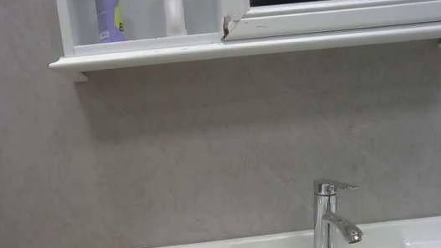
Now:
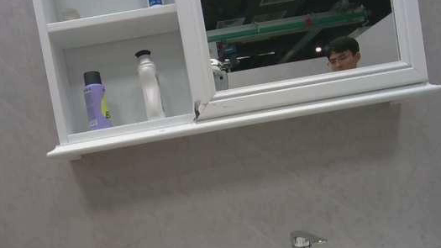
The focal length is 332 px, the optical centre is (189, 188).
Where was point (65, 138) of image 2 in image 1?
[70, 49]
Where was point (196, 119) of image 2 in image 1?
[223, 39]
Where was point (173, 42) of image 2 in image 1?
out of view
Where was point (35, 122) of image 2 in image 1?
[36, 34]
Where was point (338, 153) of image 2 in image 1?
[374, 98]
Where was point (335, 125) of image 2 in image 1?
[374, 66]
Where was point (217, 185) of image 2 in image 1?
[237, 123]
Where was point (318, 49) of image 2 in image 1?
out of view
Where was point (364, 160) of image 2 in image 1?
[400, 108]
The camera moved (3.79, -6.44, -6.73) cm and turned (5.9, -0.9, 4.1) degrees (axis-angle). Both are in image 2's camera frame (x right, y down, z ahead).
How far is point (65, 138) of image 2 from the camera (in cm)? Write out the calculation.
Same point in image 1: (70, 49)
Lens distortion: small
Corrected for the turn = (70, 49) rotated by (-5.9, 0.9, -4.1) degrees = (72, 96)
Shift in y = 96 - 138 = -42 px
Pixels from centre = 96 - 188 = -92 px
Depth = (focal length · move down - pixels from centre · move ahead) / shift = (332 · (-6.44) - (-92) · (-6.73)) / (-42) = (-2138.08 - 619.16) / (-42) = -2757.24 / (-42) = 65.6 cm
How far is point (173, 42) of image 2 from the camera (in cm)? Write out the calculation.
Same point in image 1: out of view, so can't triangulate
Estimated depth ≈ 74.8 cm
